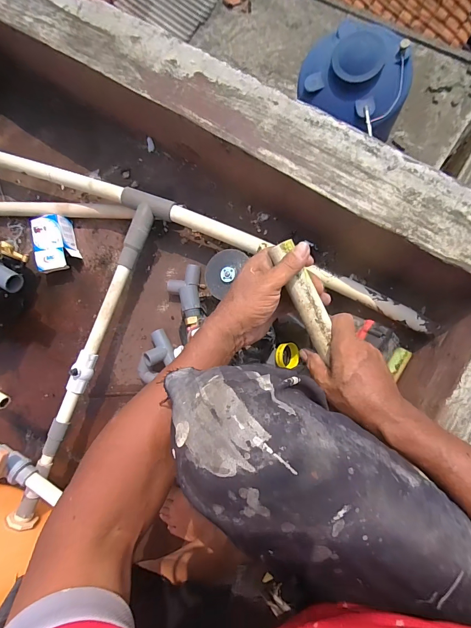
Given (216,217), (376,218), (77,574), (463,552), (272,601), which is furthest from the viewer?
(216,217)

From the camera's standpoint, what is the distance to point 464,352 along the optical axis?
1.599 feet

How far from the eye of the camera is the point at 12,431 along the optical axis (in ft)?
2.628

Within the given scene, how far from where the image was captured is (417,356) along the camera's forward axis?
0.608 m

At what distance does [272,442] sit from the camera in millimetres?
199

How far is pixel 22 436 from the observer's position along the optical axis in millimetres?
798

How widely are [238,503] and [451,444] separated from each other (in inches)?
9.68

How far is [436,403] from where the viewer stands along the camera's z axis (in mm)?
478

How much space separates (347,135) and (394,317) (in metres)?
0.318

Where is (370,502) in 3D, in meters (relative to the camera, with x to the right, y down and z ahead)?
(0.095, 0.133, 0.212)

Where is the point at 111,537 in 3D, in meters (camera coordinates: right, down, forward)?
(-0.104, 0.188, 0.248)

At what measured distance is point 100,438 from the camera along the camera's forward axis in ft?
0.967

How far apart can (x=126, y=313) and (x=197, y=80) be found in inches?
18.70

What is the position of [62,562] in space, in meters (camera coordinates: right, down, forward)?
(-0.132, 0.190, 0.223)

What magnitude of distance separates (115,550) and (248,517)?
5.45 inches

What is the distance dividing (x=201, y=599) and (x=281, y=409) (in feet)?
1.193

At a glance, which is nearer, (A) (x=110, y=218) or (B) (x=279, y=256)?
(B) (x=279, y=256)

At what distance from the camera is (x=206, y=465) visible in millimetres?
200

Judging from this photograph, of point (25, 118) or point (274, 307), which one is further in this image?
point (25, 118)

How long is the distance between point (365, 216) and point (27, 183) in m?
0.830

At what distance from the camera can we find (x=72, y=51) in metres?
0.650

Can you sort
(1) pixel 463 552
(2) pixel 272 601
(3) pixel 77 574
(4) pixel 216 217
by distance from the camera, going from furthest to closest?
(4) pixel 216 217 > (2) pixel 272 601 > (1) pixel 463 552 > (3) pixel 77 574
